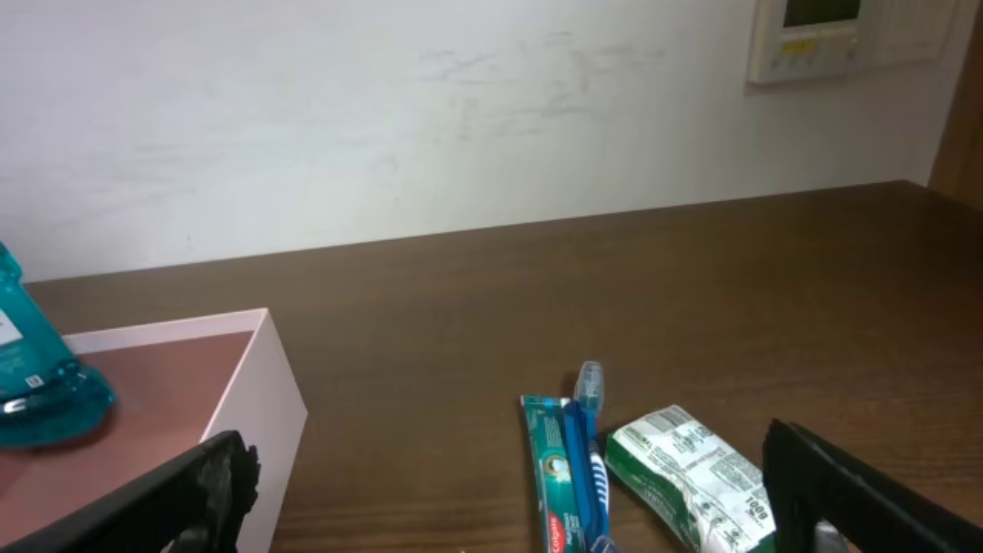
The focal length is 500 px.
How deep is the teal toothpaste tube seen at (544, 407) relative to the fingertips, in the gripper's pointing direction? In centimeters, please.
19.1 centimeters
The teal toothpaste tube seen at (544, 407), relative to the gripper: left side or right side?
Right
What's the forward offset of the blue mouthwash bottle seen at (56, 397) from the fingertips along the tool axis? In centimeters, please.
16.5 centimeters
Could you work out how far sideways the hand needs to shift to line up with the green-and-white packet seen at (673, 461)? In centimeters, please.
9.6 centimeters to the right
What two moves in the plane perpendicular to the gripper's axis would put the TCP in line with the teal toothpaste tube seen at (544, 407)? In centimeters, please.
3.6 centimeters to the right / 14.4 centimeters down
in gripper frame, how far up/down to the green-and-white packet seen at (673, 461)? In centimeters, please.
12.3 centimeters down
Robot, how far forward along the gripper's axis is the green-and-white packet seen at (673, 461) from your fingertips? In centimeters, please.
12.3 centimeters
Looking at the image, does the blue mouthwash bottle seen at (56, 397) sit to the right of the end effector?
No
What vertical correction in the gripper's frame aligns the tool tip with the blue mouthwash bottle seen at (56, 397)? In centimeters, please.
11.9 centimeters down
